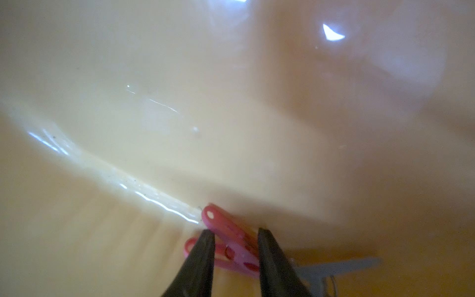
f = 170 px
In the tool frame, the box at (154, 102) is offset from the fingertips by 4 centimeters to the left, 7 centimeters up and 1 centimeter forward.
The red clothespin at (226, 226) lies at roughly 10 centimeters from the camera.
